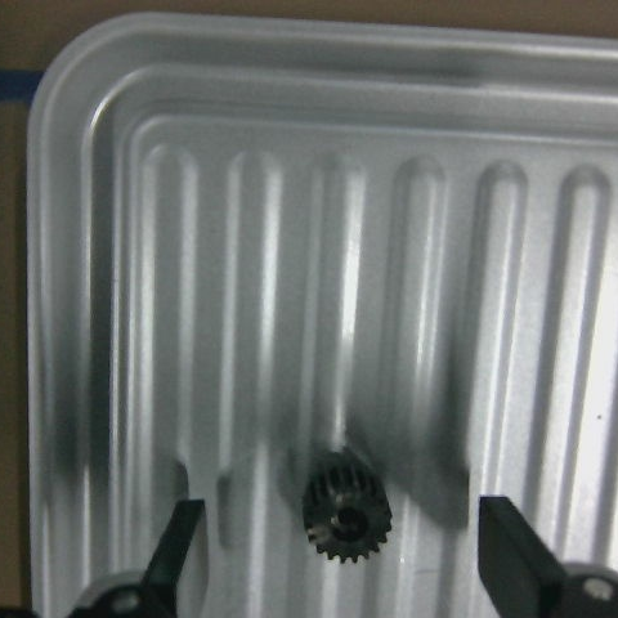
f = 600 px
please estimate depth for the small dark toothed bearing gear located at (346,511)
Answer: 14.8 cm
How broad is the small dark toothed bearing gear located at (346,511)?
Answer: 2.1 cm
